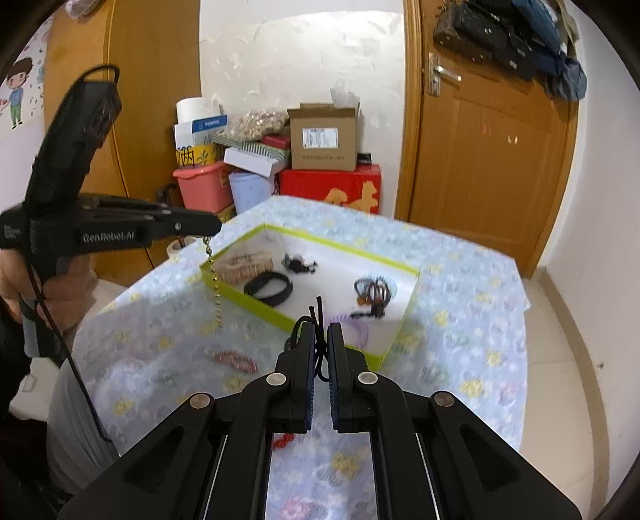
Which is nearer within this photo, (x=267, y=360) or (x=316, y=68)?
(x=267, y=360)

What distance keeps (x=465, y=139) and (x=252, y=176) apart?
2.843 feet

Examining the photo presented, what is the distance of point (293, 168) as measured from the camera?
0.90 meters

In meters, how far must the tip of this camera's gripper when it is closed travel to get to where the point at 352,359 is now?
0.04

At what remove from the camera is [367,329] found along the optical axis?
27.5 cm

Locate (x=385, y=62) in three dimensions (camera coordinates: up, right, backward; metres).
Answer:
(0.812, 0.260, -0.691)

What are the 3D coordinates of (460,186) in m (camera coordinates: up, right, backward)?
(0.355, 0.614, -0.903)

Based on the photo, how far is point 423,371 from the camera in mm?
229

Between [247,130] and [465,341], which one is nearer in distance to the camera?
[465,341]

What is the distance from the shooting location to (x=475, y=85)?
0.61 m

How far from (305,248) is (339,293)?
11.2 centimetres

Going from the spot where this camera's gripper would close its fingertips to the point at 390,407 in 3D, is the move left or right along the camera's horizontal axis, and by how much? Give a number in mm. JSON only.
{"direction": "right", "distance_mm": 19}

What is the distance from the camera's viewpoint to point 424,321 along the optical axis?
284 millimetres

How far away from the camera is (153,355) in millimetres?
241

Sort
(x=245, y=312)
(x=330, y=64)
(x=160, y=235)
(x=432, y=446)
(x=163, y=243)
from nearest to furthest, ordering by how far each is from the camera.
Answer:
(x=432, y=446)
(x=160, y=235)
(x=245, y=312)
(x=330, y=64)
(x=163, y=243)

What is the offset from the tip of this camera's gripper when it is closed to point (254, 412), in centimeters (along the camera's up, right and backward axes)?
(-0.3, -1.9, 7.1)

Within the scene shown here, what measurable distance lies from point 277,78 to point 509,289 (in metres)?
1.10

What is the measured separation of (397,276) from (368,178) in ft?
2.10

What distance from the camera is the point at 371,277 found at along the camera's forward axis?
34.3 centimetres

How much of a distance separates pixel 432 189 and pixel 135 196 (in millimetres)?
1204

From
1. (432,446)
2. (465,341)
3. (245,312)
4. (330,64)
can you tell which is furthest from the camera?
(330,64)

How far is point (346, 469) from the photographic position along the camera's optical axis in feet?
0.51

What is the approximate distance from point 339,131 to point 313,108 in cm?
12.9

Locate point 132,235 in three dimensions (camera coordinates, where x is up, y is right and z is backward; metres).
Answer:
(0.017, -0.098, -0.101)

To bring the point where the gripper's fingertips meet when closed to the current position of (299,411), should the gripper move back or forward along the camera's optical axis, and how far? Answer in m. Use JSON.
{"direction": "back", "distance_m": 0.065}

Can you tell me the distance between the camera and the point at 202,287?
0.34 m

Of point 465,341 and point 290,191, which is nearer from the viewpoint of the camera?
point 465,341
